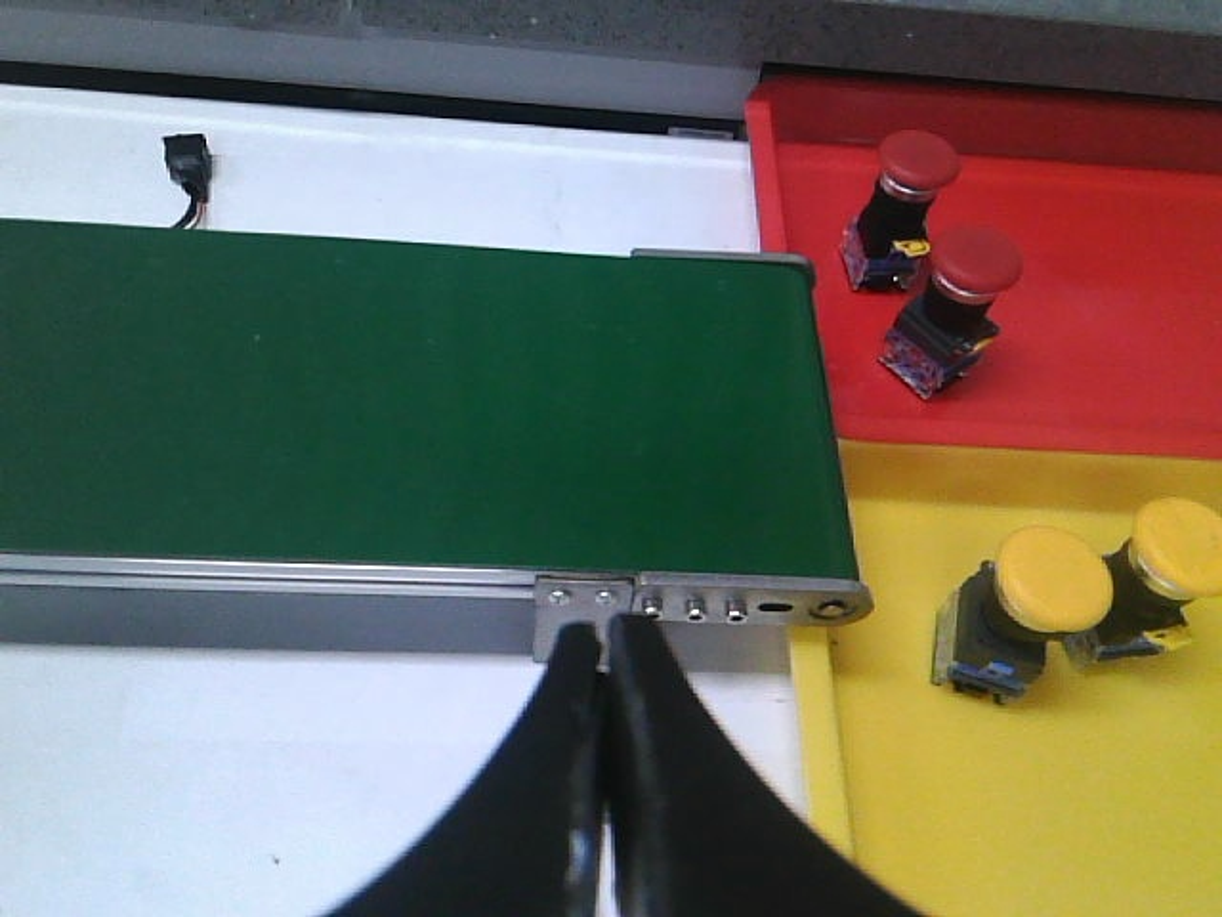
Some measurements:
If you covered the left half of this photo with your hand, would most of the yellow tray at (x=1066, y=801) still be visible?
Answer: yes
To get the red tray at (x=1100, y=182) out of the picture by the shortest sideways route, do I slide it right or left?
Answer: right
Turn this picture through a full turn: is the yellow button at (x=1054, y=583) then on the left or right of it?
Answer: right
